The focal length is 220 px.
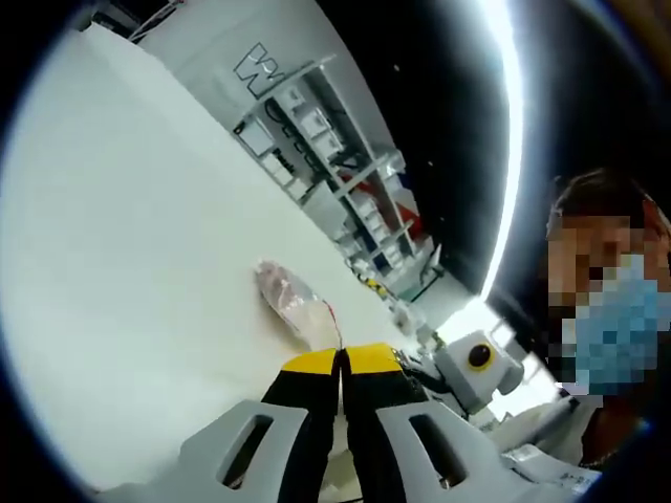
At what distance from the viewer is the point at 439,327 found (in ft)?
13.958

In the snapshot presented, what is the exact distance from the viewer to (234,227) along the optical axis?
0.207 meters

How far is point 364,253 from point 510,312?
3.560m

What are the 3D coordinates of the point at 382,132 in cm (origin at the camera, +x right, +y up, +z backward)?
(77.8, 208.8, -344.5)

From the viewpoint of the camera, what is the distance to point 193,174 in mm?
193

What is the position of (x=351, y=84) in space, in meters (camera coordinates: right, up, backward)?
(0.214, 2.511, -2.647)

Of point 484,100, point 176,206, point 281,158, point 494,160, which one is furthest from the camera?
point 281,158

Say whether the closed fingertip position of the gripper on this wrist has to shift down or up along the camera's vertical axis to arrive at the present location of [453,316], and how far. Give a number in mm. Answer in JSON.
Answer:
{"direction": "down", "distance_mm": 1356}

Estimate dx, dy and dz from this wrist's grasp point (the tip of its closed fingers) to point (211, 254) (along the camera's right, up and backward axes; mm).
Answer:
(-84, 49, -13)

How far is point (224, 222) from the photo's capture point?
0.194 m

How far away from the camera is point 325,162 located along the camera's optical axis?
2.582 metres

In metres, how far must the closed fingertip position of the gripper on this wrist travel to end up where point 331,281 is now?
0.365

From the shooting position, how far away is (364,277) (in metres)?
1.255

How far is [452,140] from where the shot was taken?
2512 millimetres

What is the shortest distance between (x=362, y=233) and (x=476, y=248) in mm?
2364

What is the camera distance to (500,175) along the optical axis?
7.250 feet

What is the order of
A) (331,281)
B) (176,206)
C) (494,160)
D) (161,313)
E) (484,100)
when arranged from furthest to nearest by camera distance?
(494,160) → (484,100) → (331,281) → (176,206) → (161,313)

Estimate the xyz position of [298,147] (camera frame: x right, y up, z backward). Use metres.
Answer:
(-0.574, 1.544, -2.995)

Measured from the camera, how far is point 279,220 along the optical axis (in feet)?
1.505

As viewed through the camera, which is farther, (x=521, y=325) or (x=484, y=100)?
(x=521, y=325)

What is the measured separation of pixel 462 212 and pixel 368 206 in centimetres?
173.4

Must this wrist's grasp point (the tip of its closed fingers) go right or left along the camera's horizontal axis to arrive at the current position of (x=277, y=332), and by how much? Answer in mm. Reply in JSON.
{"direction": "left", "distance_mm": 39}

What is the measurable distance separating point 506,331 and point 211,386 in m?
5.393

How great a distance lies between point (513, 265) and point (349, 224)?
3.127 meters

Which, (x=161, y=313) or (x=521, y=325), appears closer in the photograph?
(x=161, y=313)

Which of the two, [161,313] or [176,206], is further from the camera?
[176,206]

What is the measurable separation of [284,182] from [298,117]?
0.945m
